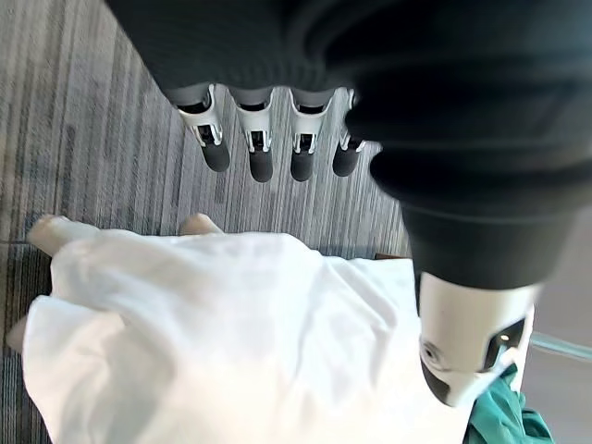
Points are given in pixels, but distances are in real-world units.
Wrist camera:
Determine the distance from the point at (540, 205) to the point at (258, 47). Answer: 6.1 cm
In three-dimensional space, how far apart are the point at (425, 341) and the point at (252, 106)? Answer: 12.0 cm
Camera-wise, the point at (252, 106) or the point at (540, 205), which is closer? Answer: the point at (540, 205)
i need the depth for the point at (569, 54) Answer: 4.0 cm
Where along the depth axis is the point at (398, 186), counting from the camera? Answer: 6.1 cm
